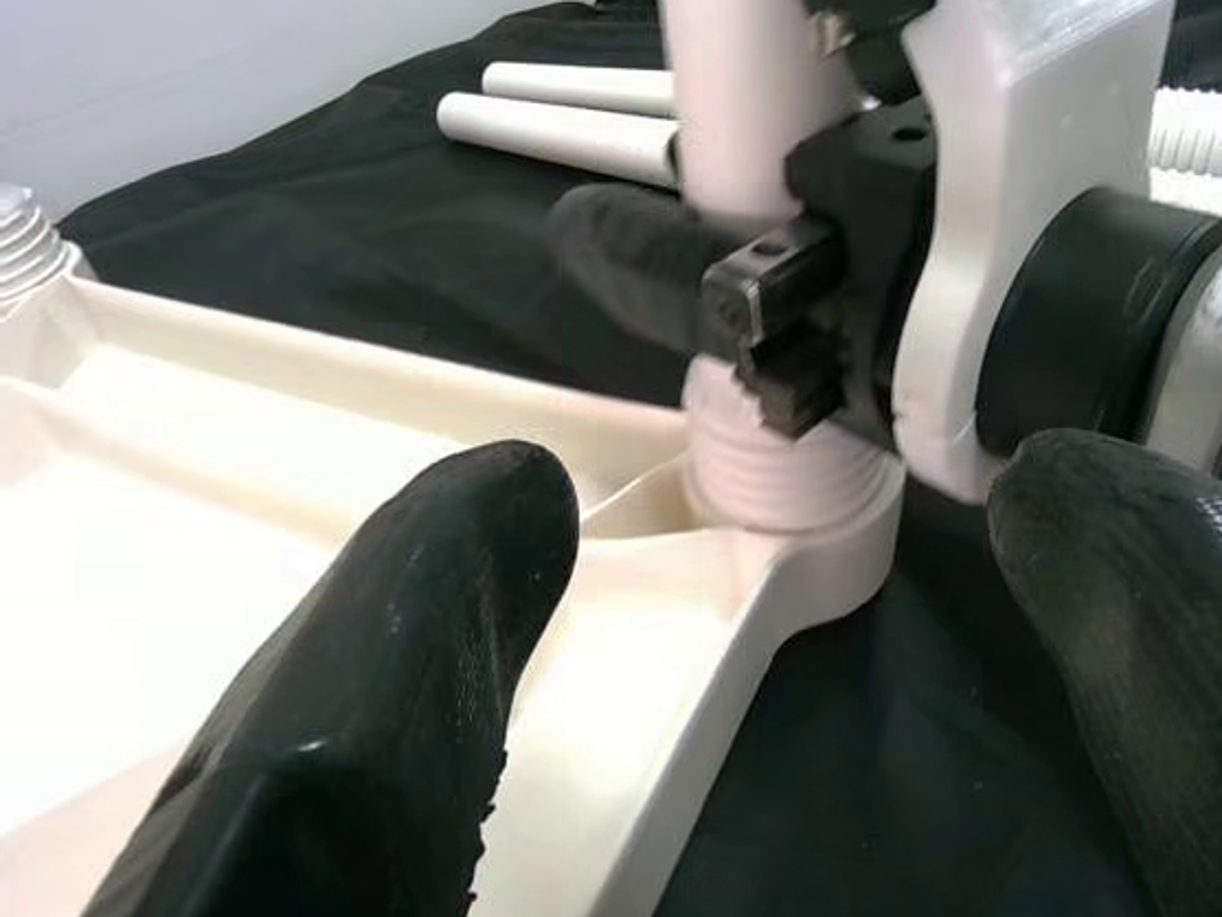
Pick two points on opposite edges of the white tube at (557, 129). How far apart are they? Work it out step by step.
Actual size ≈ 2.5 cm
Opposite edges: (554, 160), (561, 106)
Size in the image = sqrt((561 - 554)^2 + (160 - 106)^2) = 54 px
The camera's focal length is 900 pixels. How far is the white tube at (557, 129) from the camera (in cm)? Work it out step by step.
Distance = focal length * actual size / size in the image = 900 * 2.5 / 54 = 41.7 cm
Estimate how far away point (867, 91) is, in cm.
13.7
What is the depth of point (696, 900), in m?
0.181
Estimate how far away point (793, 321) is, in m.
0.157
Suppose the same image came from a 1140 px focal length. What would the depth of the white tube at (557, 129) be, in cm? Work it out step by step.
Distance = focal length * actual size / size in the image = 1140 * 2.5 / 54 = 52.8 cm
